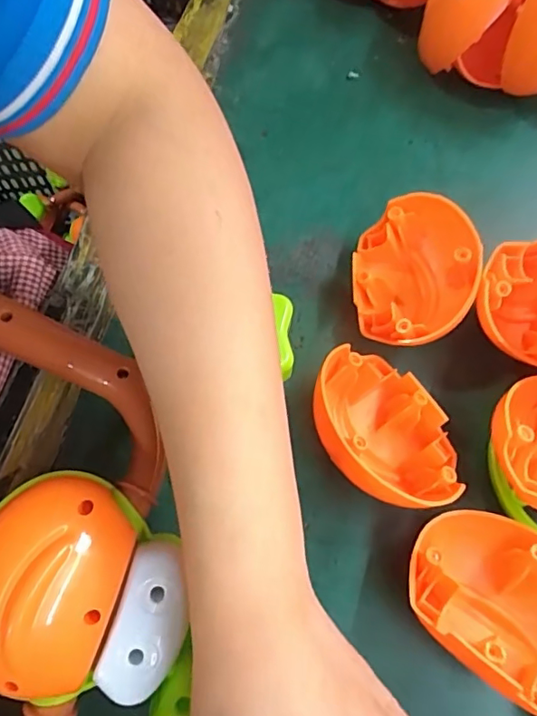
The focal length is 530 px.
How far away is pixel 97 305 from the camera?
334 millimetres

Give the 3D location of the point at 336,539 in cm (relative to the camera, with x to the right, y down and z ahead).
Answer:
(3.6, 9.9, 29.4)

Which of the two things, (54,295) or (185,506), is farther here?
(54,295)

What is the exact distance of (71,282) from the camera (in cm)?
33.5

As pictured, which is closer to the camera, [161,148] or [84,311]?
[161,148]

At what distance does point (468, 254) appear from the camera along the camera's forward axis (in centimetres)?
30.2

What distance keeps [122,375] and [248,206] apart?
11.9 centimetres

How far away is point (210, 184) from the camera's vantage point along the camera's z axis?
19.5 cm

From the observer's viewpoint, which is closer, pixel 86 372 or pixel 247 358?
pixel 247 358

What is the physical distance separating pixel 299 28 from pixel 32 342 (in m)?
0.323

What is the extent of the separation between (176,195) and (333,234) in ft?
0.621

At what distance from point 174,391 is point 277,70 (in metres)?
0.316

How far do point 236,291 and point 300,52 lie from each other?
299 millimetres

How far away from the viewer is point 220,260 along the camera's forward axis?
196 mm

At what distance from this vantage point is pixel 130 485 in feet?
0.824

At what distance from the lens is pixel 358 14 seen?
0.427 m

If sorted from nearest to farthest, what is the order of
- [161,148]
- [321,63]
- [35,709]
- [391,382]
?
[161,148] < [35,709] < [391,382] < [321,63]

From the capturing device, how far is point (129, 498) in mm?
248

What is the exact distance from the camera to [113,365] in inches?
10.91

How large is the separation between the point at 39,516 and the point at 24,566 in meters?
0.021

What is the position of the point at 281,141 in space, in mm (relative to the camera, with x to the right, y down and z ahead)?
(7, -157, 383)

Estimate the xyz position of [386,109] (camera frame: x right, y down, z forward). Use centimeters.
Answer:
(8.4, -18.3, 39.5)

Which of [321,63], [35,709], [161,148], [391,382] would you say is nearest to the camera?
[161,148]
